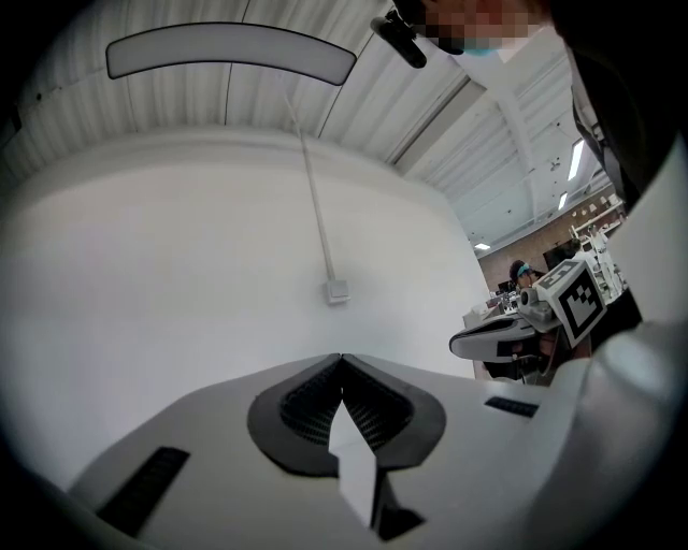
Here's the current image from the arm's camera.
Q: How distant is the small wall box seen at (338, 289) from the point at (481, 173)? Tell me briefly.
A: Best guess: 2739 mm.
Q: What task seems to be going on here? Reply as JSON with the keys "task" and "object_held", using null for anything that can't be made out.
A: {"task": null, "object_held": null}
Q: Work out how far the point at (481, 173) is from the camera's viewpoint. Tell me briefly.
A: It's roughly 1676 mm from the lens.
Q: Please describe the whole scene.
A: A fisheye view looks out over a pale gripper with dark ridged fingertips, facing a large plain white wall under a ribbed ceiling. On the right there is another gripper-like device with a black and white square marker, and beyond it a person in a cluttered work area. Part of another person in dark clothing is close by at the upper right.
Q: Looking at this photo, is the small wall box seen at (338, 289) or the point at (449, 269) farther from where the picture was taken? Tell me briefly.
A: The point at (449, 269) is further away.
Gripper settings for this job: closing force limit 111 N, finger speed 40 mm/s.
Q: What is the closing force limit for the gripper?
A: The closing force limit is 111 N.
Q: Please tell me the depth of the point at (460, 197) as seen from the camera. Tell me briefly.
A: 2163 mm or so.
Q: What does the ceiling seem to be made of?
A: It looks like ribbed or corrugated metal panels.
